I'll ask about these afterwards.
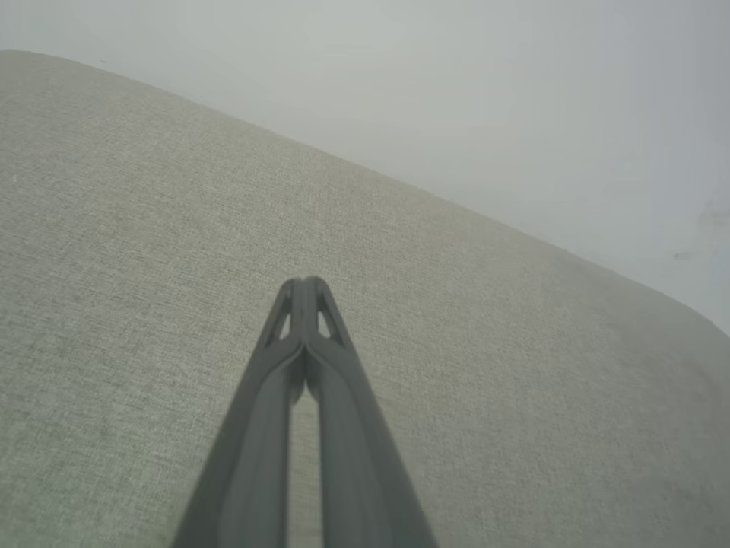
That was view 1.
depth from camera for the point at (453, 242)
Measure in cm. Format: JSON {"estimate_cm": 39.0}
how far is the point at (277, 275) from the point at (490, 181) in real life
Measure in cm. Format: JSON {"estimate_cm": 54.4}
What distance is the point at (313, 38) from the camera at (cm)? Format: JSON {"estimate_cm": 53.1}
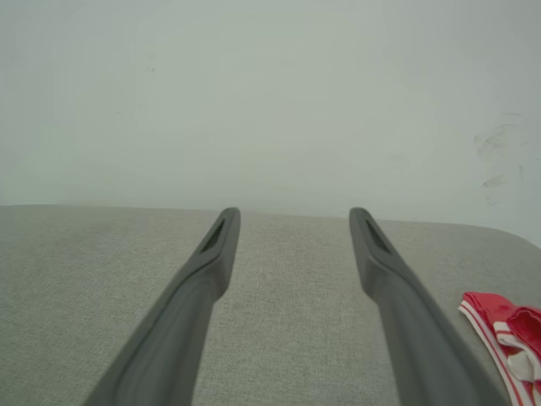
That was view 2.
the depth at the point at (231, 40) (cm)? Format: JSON {"estimate_cm": 55.3}
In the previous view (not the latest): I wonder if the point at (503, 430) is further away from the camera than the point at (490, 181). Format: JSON {"estimate": false}
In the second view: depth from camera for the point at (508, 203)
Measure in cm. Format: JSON {"estimate_cm": 56.6}
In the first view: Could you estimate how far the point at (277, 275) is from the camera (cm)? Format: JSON {"estimate_cm": 24.8}
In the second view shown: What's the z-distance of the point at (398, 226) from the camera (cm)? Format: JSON {"estimate_cm": 44.4}
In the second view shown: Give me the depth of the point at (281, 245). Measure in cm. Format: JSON {"estimate_cm": 39.1}
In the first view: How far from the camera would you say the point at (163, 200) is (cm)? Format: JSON {"estimate_cm": 25.1}
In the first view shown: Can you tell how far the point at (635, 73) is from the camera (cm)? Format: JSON {"estimate_cm": 56.9}
